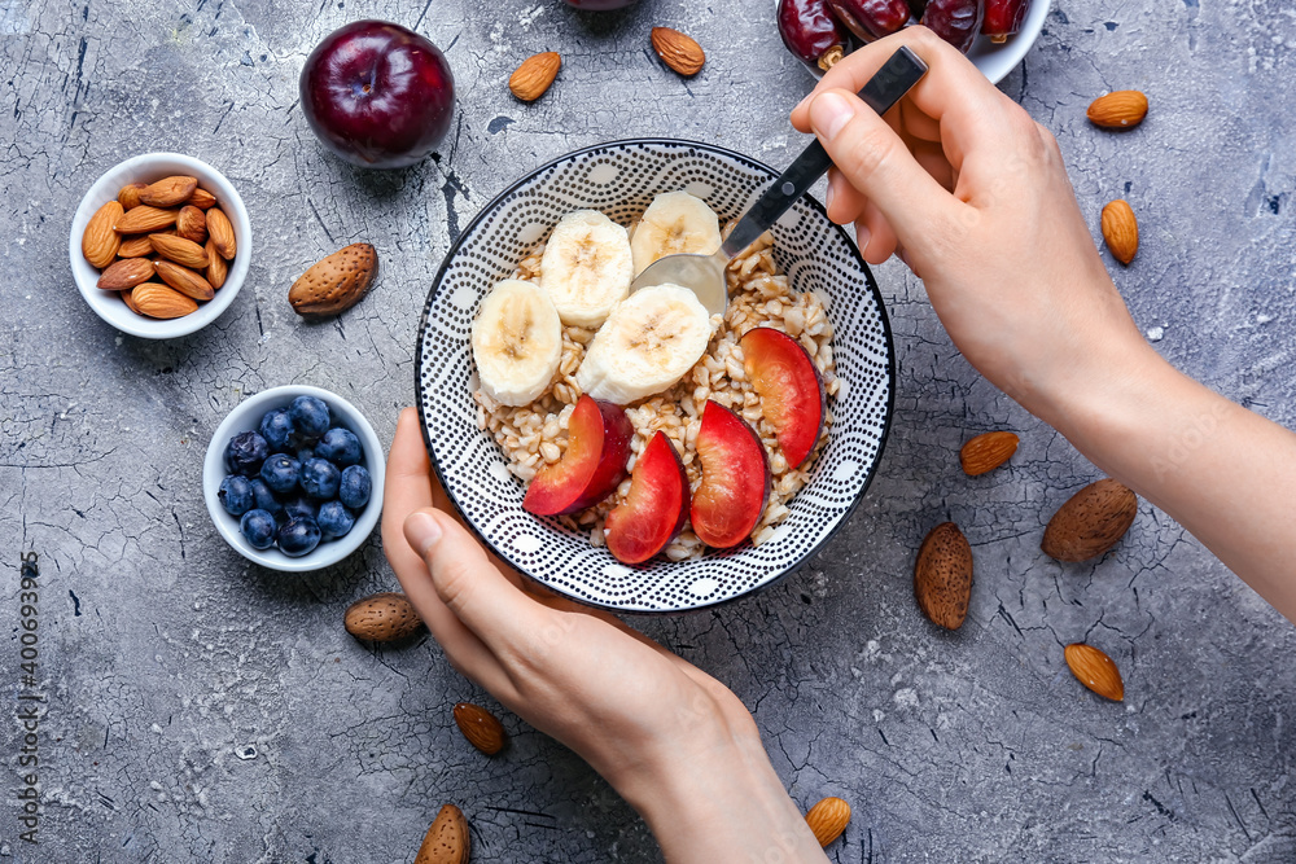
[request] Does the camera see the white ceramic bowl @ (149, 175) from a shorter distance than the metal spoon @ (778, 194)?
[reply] No.
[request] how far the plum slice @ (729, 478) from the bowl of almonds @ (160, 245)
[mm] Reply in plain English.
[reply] The direct distance between the plum slice @ (729, 478) and the bowl of almonds @ (160, 245) works out to 223 mm.
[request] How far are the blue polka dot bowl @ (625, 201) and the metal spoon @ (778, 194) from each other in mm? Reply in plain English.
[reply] The metal spoon @ (778, 194) lies at a distance from the blue polka dot bowl @ (625, 201) of about 58 mm.
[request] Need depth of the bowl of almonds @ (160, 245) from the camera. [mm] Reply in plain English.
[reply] The camera is separated from the bowl of almonds @ (160, 245) by 429 mm.
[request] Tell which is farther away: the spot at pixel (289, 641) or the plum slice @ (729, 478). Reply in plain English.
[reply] Given the spot at pixel (289, 641) and the plum slice @ (729, 478), the farther one from the lens is the spot at pixel (289, 641).
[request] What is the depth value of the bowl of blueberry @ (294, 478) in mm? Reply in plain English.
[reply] The bowl of blueberry @ (294, 478) has a depth from the camera of 426 mm.
